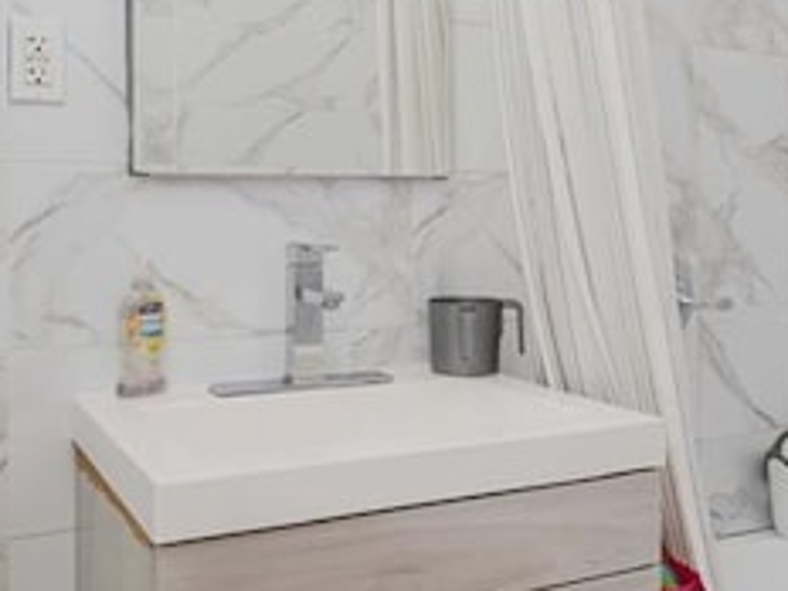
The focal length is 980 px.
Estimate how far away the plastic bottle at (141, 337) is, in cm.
141.7
